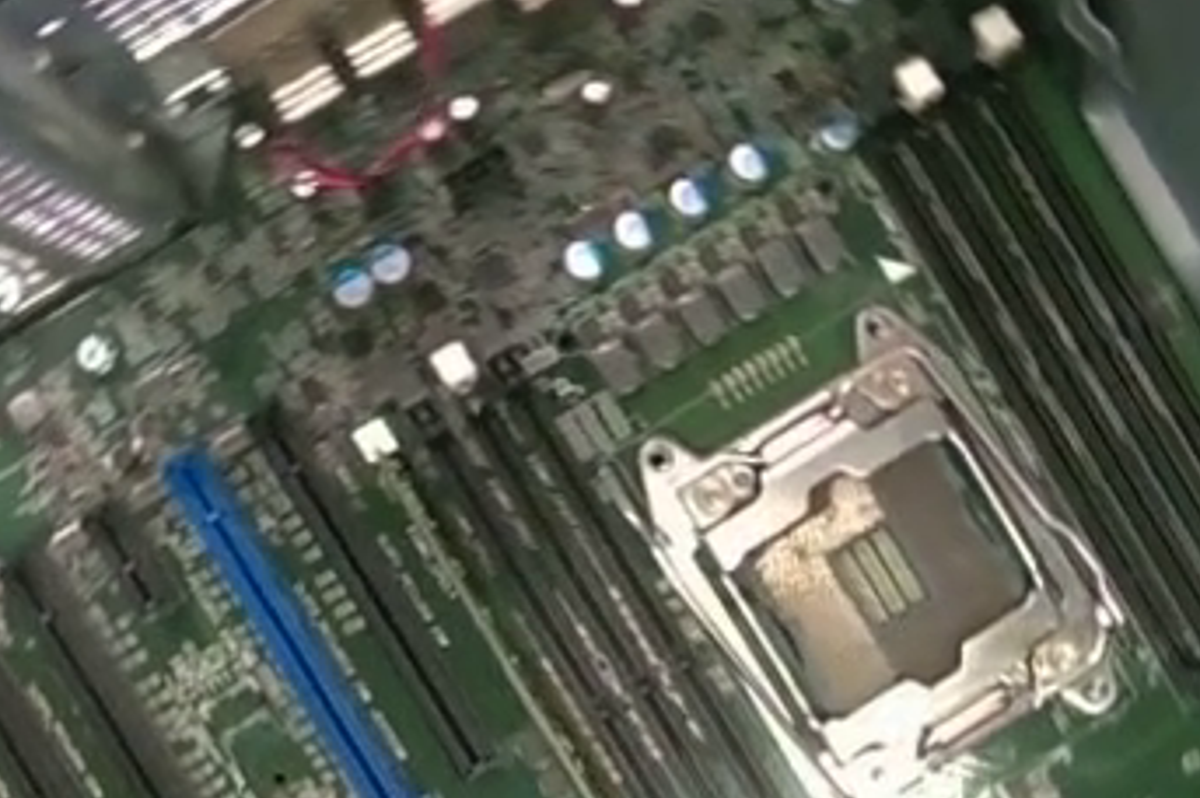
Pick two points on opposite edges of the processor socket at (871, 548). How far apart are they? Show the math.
Actual size ≈ 8.2 cm
Edge pixels: (791, 409), (978, 734)
Size in the image = √((978 − 791)² + (734 − 409)²) = 375 px
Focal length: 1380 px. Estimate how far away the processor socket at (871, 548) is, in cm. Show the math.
Depth = focal length × actual size ÷ size in the image = 1380 × 8.2 ÷ 375 = 30.2 cm
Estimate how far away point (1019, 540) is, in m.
0.300
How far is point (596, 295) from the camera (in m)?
0.302
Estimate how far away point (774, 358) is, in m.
0.304
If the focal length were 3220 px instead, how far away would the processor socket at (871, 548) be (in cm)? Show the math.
Depth = focal length × actual size ÷ size in the image = 3220 × 8.2 ÷ 375 = 70.4 cm
